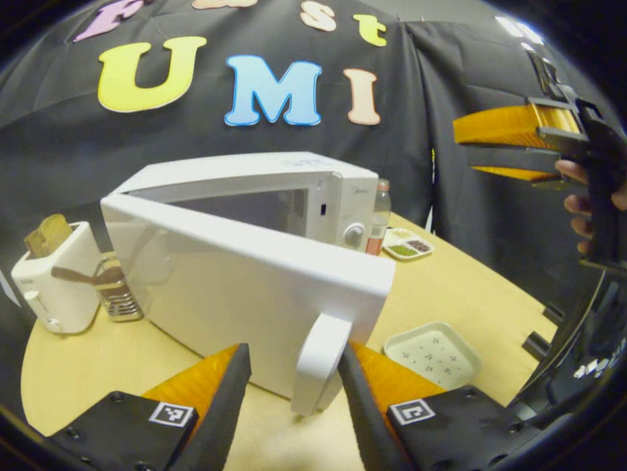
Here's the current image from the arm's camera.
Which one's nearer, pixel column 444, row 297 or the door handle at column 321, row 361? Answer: The door handle at column 321, row 361
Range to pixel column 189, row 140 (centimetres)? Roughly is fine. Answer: 58 cm
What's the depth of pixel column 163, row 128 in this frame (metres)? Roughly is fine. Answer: 0.52 m
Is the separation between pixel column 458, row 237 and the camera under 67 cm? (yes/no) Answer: No
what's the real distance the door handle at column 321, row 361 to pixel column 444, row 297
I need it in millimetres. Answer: 456 mm
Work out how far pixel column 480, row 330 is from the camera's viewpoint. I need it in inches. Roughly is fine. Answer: 14 in
